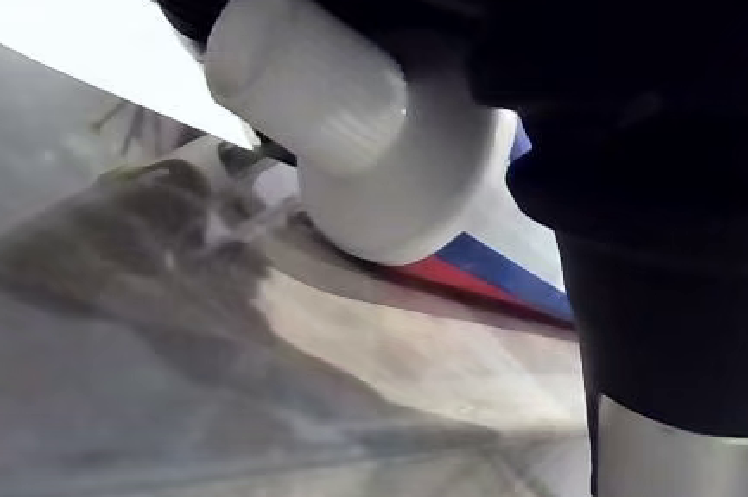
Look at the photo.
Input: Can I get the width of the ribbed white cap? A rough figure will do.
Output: ~2 cm
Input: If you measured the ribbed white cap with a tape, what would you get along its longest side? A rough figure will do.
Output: ~3 cm
